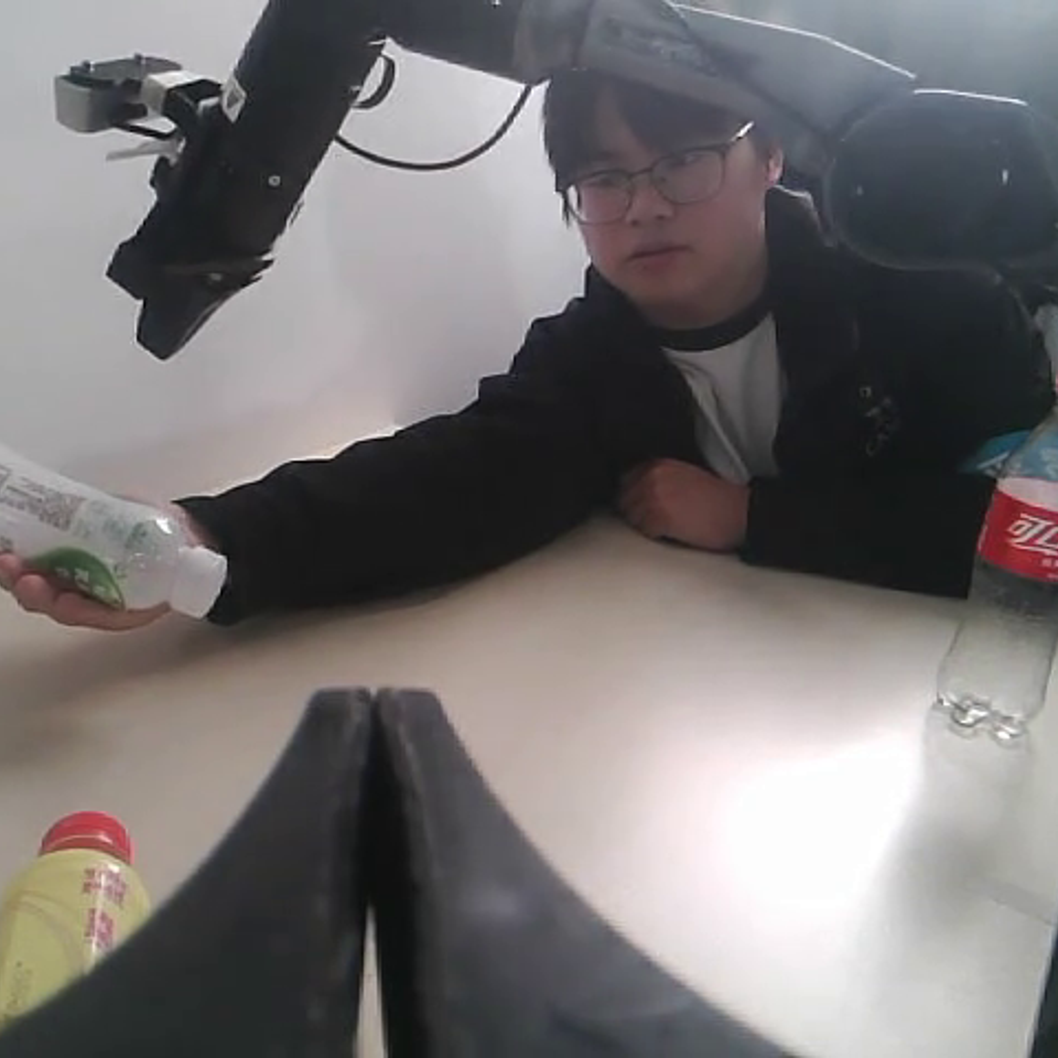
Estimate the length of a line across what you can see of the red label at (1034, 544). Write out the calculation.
True span ≈ 4.1 cm
Edge pixels: (1026, 576), (1045, 508)
Apparent span = √((1045 - 1026)² + (576 - 508)²) = 71 px
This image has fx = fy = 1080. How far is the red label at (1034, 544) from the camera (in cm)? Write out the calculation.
Depth = focal length · true span / apparent span = 1080 · 4.1 / 71 = 62.4 cm
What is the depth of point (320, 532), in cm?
75.4
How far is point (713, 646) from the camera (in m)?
0.783
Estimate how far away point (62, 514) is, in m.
0.598
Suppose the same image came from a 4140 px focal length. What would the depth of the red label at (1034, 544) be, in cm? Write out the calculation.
Depth = focal length · true span / apparent span = 4140 · 4.1 / 71 = 239.1 cm
